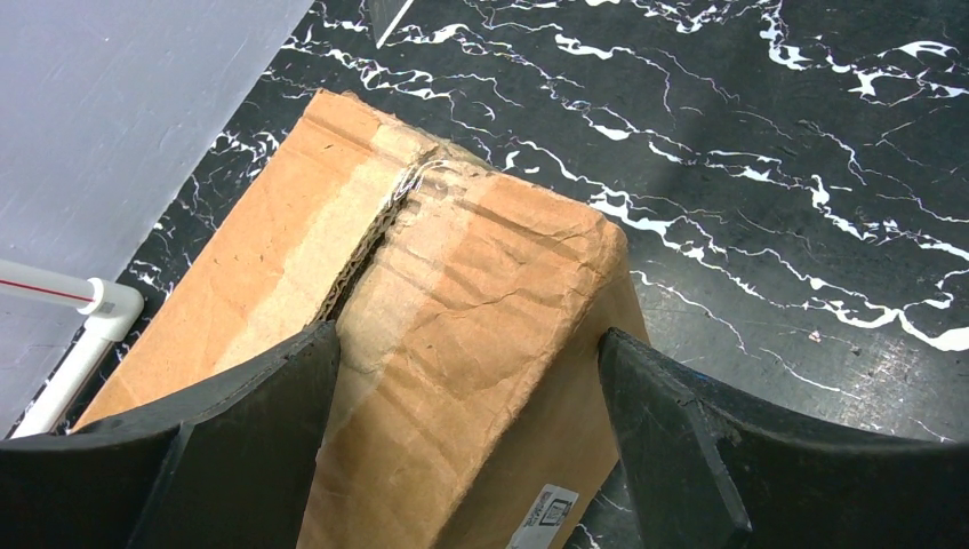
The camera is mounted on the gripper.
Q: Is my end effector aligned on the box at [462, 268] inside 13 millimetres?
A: No
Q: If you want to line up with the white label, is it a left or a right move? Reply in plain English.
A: Compared with the jaws, the white label is off to the right.
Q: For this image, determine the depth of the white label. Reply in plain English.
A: The camera sees the white label at a depth of 189 millimetres.
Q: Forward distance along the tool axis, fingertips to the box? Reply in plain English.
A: Only counting the approach direction, the box is forward of the fingertip plane by 6 millimetres.
